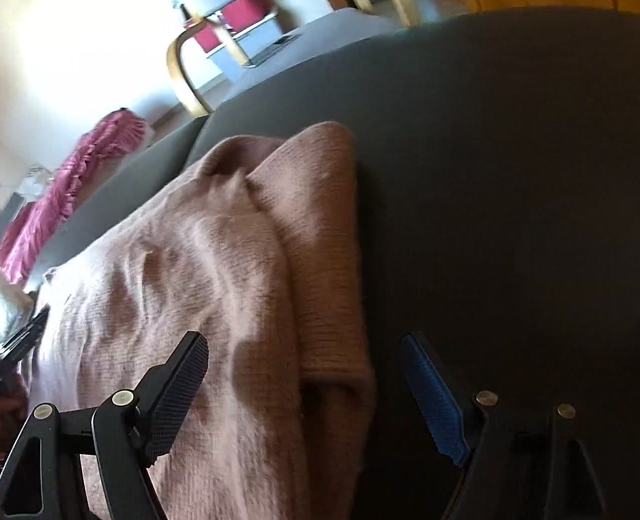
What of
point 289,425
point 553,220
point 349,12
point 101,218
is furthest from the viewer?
point 349,12

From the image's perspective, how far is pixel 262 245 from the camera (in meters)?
0.136

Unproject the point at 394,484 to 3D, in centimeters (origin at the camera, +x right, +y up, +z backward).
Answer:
(3.1, -8.8, -9.5)

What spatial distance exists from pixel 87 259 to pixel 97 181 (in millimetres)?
1589

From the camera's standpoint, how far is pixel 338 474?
9.4 centimetres

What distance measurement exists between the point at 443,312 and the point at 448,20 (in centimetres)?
32.0

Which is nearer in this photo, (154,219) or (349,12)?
(154,219)

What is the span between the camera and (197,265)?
161 mm

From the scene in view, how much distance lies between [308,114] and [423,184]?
0.140 meters

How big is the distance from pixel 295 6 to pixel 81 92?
214.3 cm

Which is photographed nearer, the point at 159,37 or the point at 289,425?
the point at 289,425

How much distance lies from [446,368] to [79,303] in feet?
0.882

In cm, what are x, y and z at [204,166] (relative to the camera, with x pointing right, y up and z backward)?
(-8.4, 6.8, -20.6)

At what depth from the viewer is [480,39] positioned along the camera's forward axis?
0.201 metres

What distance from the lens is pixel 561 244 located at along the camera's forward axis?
0.107m

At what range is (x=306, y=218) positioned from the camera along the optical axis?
0.141 meters

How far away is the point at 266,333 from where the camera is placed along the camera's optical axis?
0.107m

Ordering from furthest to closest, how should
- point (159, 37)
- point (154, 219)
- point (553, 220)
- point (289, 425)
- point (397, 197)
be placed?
point (159, 37)
point (154, 219)
point (397, 197)
point (553, 220)
point (289, 425)

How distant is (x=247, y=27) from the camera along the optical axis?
1.554m

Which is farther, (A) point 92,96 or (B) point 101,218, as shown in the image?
(A) point 92,96

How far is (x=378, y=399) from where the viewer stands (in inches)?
4.59

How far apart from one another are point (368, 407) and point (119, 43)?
298.5cm

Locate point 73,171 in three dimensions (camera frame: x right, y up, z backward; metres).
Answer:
(-1.354, 0.486, -1.235)
